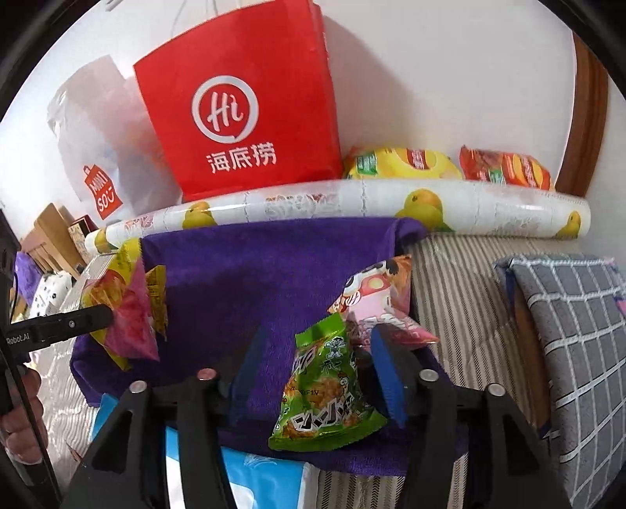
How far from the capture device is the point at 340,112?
30.1cm

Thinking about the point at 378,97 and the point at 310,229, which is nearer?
the point at 310,229

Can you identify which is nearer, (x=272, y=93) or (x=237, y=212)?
(x=272, y=93)

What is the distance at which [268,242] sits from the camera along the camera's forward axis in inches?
9.85

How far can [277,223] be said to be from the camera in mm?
245

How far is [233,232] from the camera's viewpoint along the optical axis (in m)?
0.25

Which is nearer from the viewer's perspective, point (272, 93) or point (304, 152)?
point (272, 93)

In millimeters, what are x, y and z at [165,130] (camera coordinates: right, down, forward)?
(-196, -174, 228)

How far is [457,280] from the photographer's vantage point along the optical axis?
0.683 ft

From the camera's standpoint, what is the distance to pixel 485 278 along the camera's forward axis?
20.4 cm

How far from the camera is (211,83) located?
0.18m

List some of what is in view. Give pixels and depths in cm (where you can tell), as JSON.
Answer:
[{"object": "red paper bag", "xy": [243, 102], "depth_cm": 20.4}, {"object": "green snack bag", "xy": [325, 384], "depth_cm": 11.7}, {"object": "grey checked cushion", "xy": [567, 333]}, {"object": "pink cartoon snack bag", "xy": [376, 298], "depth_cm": 13.1}, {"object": "rolled fruit-print sheet", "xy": [352, 204], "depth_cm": 22.8}]

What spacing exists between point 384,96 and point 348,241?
0.23 meters

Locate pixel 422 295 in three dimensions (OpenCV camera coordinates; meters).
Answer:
(0.095, 0.026, 0.206)

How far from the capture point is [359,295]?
136 millimetres

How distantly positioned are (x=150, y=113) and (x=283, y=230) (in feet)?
0.79

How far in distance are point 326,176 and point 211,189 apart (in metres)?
0.16

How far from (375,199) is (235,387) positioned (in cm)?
20.4
